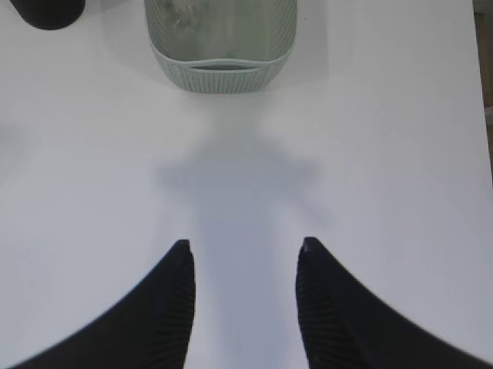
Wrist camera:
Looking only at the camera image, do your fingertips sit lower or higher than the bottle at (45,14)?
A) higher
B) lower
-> B
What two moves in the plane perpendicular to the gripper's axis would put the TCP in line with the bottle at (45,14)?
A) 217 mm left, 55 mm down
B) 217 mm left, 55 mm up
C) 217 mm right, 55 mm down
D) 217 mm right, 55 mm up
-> B
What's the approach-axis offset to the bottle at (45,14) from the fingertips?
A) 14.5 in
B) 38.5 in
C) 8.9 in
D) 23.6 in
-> A
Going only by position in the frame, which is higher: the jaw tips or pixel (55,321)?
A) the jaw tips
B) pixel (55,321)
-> A
